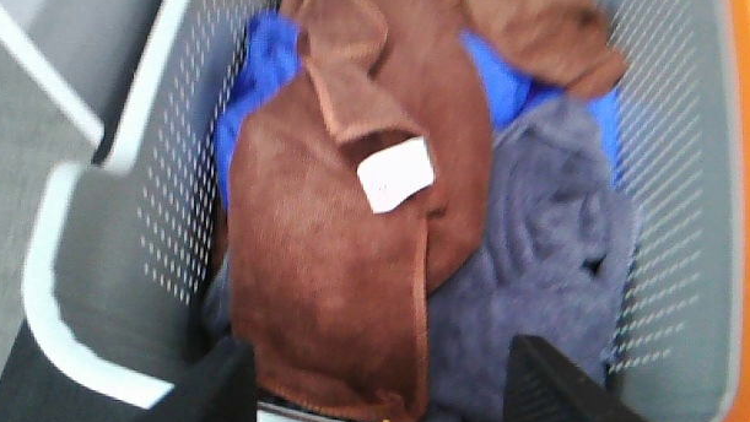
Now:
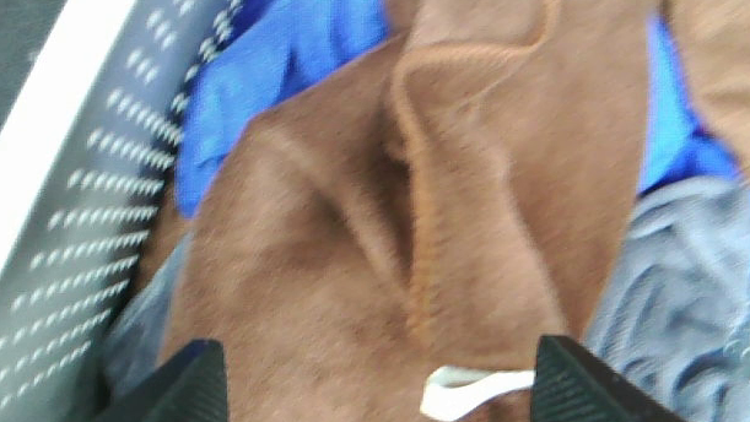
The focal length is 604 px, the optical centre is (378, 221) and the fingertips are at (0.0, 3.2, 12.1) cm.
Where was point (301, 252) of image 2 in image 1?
[288, 170]
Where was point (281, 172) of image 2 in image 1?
[266, 135]
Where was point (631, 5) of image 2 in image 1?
[443, 27]
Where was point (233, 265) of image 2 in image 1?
[253, 186]
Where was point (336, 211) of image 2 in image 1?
[302, 145]
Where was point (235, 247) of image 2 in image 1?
[251, 178]
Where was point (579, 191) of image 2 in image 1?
[452, 117]
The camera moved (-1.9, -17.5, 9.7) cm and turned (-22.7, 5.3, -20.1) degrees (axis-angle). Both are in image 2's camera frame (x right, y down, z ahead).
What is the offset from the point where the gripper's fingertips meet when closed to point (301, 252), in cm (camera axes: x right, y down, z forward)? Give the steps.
Match in image 1: (288, 170)
Lens distortion: small
With the camera's turn undone = (288, 170) rotated by (22.7, -5.3, 20.1) degrees = (287, -137)
Shift in y = -137 - 252 = -389 px
Pixels from centre = -137 - 221 = -358 px
Depth = (focal length * move down - pixels from centre * move ahead) / shift = (604 * (-17.5) - (-358) * 9.7) / (-389) = (-10570 - (-3472.6)) / (-389) = -7097.4 / (-389) = 18.2 cm
Right of the camera = (x - centre x) * depth / focal length = (301 - 378) * 18.2 / 604 = -2.3 cm
Down from the camera = (y - centre y) * depth / focal length = (252 - 221) * 18.2 / 604 = 0.9 cm
Offset = (right, down, depth) - fingertips = (-2.3, 0.9, 18.2) - (0.0, 3.2, 12.1) = (-2.3, -2.3, 6.1) cm
Is that point where the fingertips would close? no
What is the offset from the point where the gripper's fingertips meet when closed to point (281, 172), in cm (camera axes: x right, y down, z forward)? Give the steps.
Match in image 1: (266, 135)
Lens distortion: small
With the camera's turn undone = (266, 135) rotated by (22.7, -5.3, 20.1) degrees = (275, -193)
Shift in y = -193 - 172 = -365 px
Pixels from centre = -193 - 221 = -414 px
Depth = (focal length * move down - pixels from centre * move ahead) / shift = (604 * (-17.5) - (-414) * 9.7) / (-365) = (-10570 - (-4015.8)) / (-365) = -6554.2 / (-365) = 18.0 cm
Right of the camera = (x - centre x) * depth / focal length = (281 - 378) * 18.0 / 604 = -2.9 cm
Down from the camera = (y - centre y) * depth / focal length = (172 - 221) * 18.0 / 604 = -1.5 cm
Offset = (right, down, depth) - fingertips = (-2.9, -1.5, 18.0) - (0.0, 3.2, 12.1) = (-2.9, -4.7, 5.9) cm
Is that point where the fingertips would close? no
